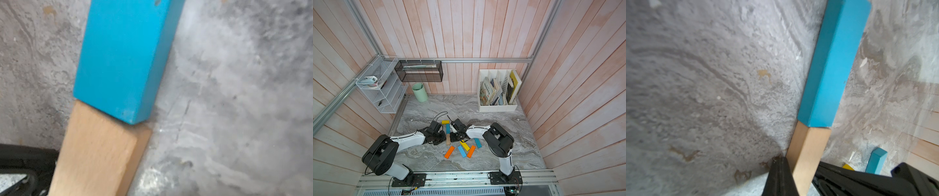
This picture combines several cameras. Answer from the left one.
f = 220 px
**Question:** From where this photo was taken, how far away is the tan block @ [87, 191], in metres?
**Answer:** 0.079 m

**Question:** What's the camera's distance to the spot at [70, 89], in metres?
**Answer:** 0.100 m

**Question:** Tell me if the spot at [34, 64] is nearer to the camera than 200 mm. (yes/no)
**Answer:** Yes

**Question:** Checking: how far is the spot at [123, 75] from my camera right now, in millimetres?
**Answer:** 73 mm

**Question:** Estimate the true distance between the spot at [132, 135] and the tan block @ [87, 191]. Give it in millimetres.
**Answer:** 28 mm

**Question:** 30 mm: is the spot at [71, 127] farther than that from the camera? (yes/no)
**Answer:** Yes

